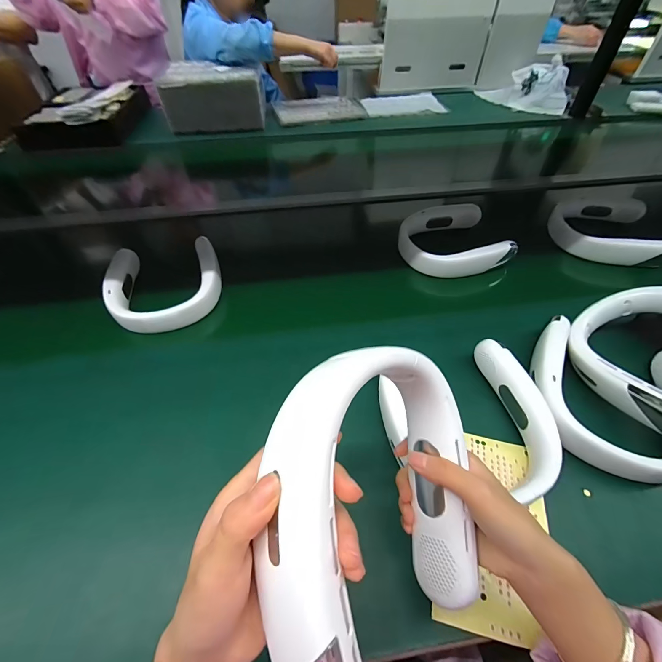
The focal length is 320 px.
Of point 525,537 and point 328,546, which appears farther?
point 525,537

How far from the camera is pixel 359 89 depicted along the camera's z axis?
182.3 cm

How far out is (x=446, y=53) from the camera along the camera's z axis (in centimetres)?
131.8

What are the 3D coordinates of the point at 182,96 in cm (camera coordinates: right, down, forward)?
(-47.7, -75.5, 104.3)

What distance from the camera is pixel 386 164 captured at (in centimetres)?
182.7

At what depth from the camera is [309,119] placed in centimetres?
116.5

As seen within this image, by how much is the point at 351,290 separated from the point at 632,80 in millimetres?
1920

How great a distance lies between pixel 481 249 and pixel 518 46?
50.27 inches

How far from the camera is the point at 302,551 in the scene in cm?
15.0

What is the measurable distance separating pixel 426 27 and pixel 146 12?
3.416 ft

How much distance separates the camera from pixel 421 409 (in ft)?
0.866

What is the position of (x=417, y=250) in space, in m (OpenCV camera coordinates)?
(0.166, -0.154, 0.619)

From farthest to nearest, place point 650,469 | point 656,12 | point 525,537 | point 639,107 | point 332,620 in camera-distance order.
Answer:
point 656,12 > point 639,107 > point 650,469 > point 525,537 > point 332,620

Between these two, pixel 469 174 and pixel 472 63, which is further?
pixel 469 174

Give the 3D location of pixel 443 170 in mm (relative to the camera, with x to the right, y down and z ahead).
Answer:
(594, -848, 1715)

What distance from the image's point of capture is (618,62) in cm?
153.1

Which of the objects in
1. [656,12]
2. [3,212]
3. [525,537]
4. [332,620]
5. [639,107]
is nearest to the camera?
[332,620]

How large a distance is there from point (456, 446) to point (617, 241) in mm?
638

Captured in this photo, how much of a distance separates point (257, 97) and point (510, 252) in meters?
0.977

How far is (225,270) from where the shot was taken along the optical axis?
2.118 m

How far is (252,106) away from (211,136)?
0.186 meters

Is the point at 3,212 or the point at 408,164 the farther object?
the point at 408,164

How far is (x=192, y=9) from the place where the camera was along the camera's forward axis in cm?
122.7
